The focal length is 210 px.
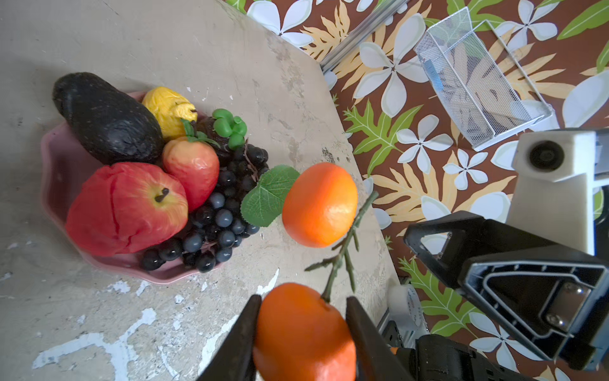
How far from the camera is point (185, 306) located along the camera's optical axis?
0.723ft

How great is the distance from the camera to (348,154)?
651 millimetres

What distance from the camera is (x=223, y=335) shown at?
0.779 feet

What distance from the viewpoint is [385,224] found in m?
0.704

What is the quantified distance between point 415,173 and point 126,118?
663mm

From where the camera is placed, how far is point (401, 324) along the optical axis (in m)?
0.504

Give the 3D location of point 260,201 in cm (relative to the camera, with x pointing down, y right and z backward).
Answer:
(1.3, -4.5, -22.9)

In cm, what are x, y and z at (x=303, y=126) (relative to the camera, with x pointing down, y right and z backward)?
(-13.6, 0.1, -50.8)

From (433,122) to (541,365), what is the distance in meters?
0.599

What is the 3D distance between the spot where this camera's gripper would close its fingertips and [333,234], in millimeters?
35

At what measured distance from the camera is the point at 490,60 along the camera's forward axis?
508 millimetres

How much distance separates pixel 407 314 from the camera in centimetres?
49.3

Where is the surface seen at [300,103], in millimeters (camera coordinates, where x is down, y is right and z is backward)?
(-197, -7, -534)

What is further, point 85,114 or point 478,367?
point 478,367

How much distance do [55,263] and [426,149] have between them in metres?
0.722

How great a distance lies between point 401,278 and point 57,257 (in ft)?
2.450

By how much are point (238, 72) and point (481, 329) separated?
2.706 ft

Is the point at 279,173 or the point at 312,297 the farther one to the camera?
the point at 279,173

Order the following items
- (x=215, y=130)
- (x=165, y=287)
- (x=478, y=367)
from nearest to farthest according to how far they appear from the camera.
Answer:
(x=165, y=287)
(x=215, y=130)
(x=478, y=367)

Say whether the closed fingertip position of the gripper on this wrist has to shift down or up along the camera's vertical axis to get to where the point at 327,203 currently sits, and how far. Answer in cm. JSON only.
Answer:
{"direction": "up", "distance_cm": 4.4}

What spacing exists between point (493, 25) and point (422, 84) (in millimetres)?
172

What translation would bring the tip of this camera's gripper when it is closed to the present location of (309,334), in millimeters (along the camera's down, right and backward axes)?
(-5, 3, 23)

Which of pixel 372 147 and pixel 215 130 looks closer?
pixel 215 130

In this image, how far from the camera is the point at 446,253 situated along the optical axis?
195 millimetres

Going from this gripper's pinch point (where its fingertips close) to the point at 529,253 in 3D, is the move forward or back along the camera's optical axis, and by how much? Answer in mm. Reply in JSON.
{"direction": "forward", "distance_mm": 35}

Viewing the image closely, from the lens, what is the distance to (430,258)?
0.586 ft

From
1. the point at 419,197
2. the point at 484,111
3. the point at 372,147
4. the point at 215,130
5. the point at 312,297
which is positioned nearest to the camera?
the point at 312,297
